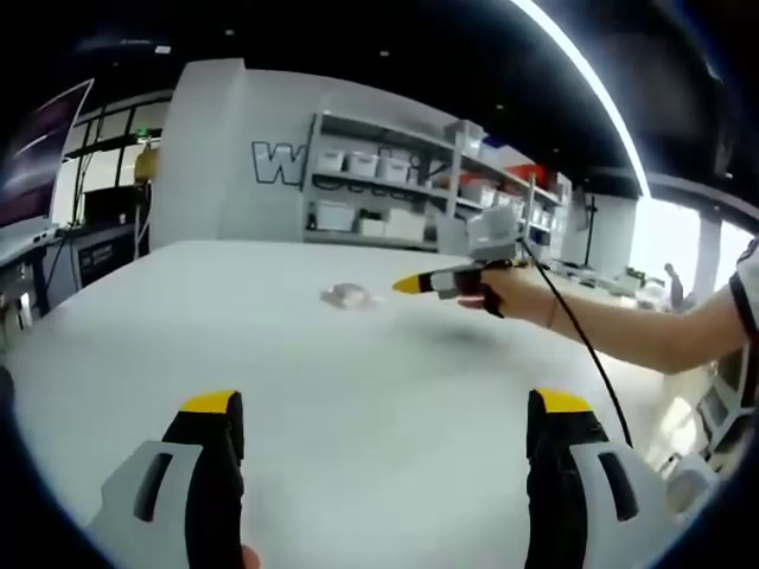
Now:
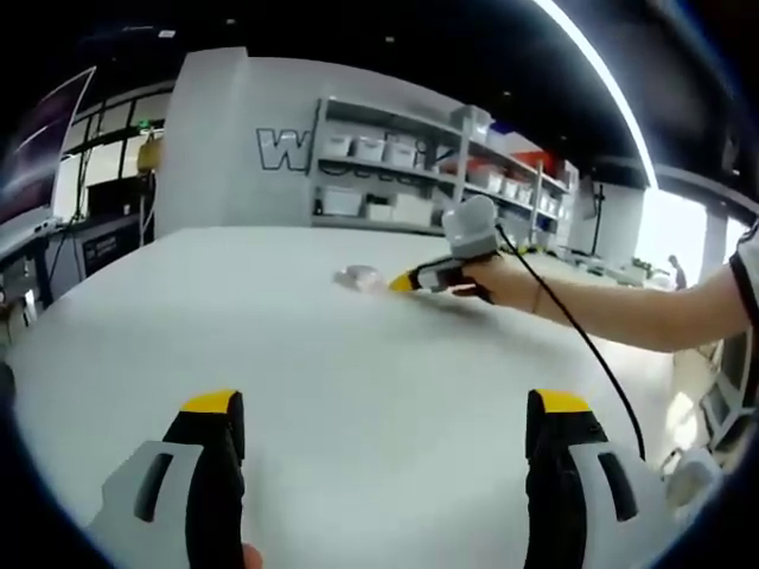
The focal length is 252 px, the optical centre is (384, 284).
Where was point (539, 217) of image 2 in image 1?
[531, 230]
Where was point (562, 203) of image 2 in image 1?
[555, 215]
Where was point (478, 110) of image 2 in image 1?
[471, 125]
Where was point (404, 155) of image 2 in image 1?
[398, 170]
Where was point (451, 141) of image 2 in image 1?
[444, 156]
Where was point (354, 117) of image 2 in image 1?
[348, 132]
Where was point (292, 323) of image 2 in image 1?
[279, 340]
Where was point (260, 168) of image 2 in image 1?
[254, 182]
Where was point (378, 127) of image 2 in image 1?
[372, 142]
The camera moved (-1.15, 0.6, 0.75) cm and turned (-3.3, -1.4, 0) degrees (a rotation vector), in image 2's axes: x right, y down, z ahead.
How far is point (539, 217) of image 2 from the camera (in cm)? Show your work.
Same point in image 1: (531, 230)
Lens distortion: too large to triangulate
Depth ≈ 348.2 cm
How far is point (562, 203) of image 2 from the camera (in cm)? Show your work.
Same point in image 1: (555, 215)
Lens distortion: too large to triangulate
Depth ≈ 351.7 cm
